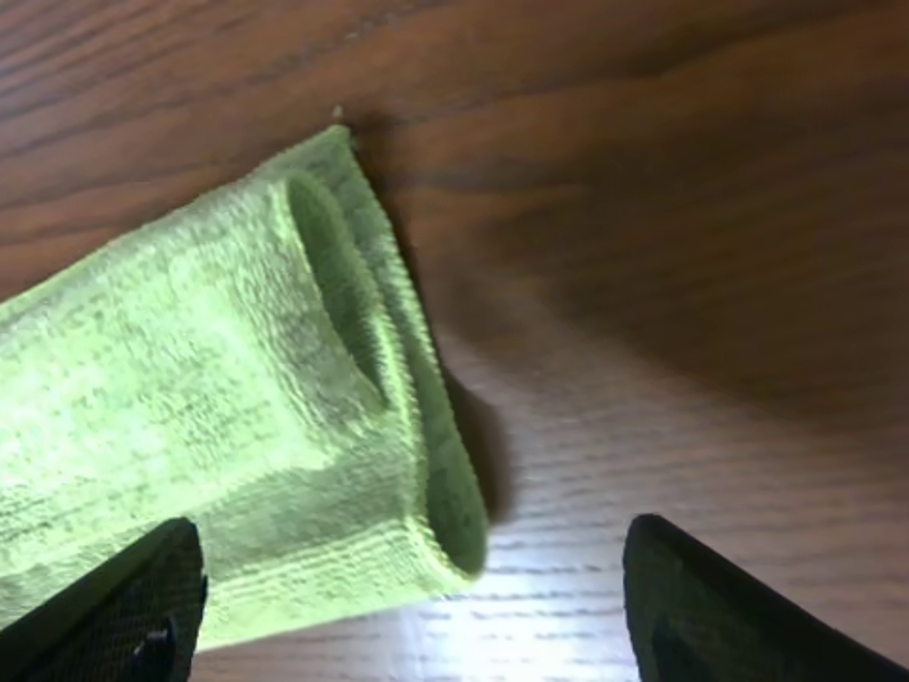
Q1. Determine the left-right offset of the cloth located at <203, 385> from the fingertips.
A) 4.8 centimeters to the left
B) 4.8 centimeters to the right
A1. A

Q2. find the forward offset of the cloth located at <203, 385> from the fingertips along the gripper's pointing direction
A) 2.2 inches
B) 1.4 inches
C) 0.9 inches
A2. A

